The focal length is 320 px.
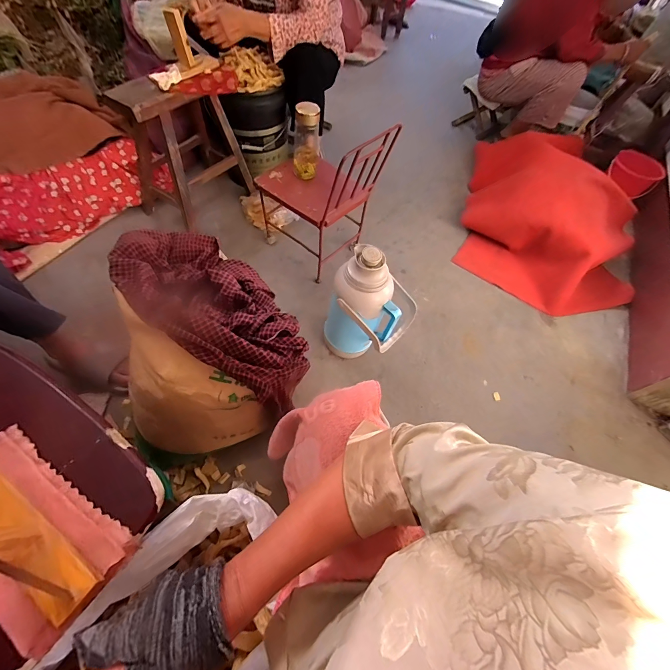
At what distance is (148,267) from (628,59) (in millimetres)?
2059

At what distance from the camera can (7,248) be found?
3.243 feet

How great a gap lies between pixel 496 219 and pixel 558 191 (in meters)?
0.21

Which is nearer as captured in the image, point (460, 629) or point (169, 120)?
point (460, 629)

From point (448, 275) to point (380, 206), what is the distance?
1.378 ft

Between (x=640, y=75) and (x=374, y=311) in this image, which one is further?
(x=640, y=75)

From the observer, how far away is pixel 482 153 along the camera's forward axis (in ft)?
4.49

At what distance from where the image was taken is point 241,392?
0.60 metres

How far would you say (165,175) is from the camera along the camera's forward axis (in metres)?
1.22

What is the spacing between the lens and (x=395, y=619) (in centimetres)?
20.6

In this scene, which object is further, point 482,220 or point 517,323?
point 482,220

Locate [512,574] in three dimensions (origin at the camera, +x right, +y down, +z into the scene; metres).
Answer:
(0.103, 0.139, 0.184)

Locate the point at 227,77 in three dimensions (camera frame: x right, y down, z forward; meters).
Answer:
(-0.331, -0.796, 0.981)

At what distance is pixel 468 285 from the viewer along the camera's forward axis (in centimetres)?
120.4

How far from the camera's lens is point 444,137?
5.440 feet

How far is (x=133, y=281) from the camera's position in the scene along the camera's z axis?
57.8cm

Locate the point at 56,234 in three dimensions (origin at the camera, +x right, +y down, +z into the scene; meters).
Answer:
(-0.941, -0.340, 1.073)

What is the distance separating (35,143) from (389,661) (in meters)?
1.51

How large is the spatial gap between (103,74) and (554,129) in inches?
84.31

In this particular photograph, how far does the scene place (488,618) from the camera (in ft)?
0.60

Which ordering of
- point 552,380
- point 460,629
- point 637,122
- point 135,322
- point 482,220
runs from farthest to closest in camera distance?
point 637,122
point 482,220
point 552,380
point 135,322
point 460,629

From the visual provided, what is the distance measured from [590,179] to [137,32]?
1671 mm

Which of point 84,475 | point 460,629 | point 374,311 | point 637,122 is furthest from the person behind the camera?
point 637,122
